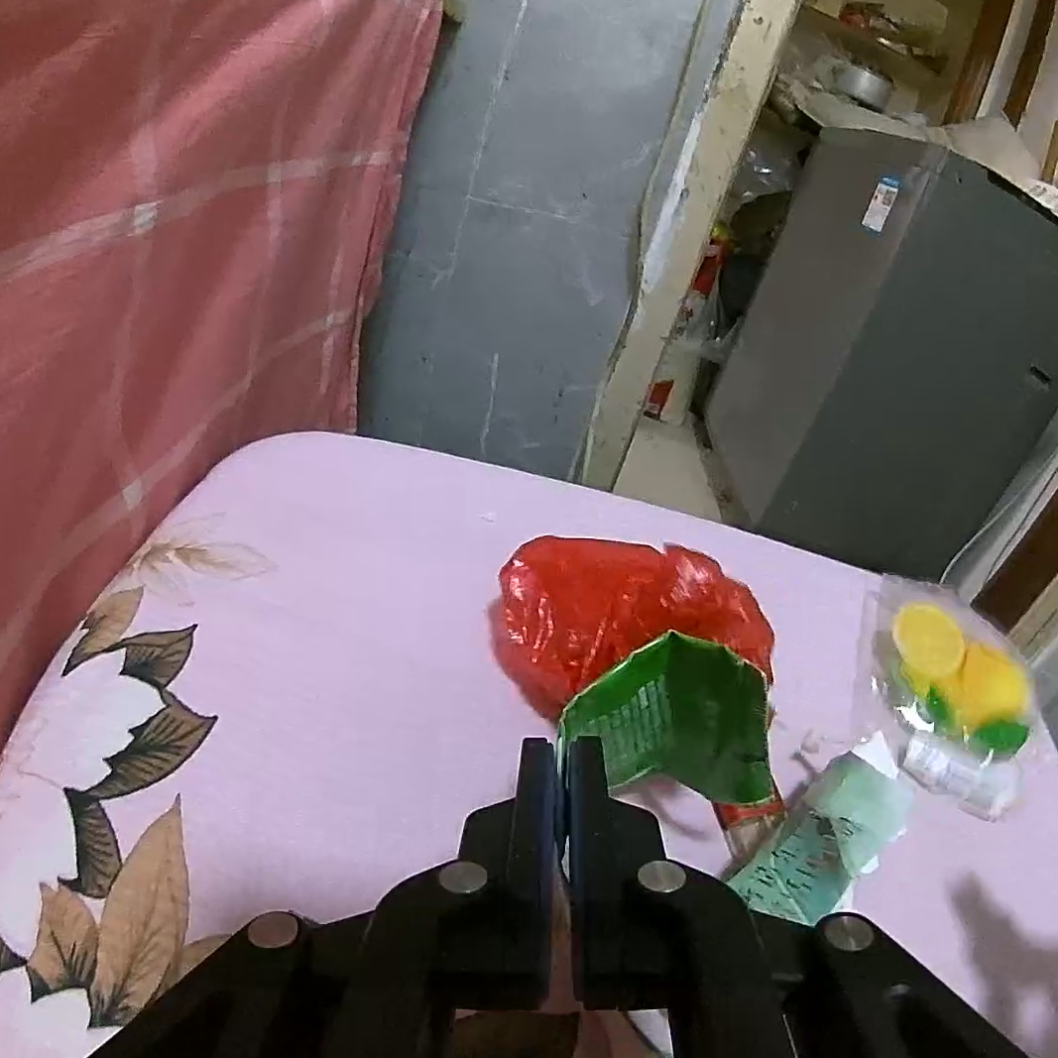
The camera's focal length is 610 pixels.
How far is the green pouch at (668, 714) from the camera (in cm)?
14.4
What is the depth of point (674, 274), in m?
0.470
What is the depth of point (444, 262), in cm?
46.8
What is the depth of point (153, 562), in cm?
19.4
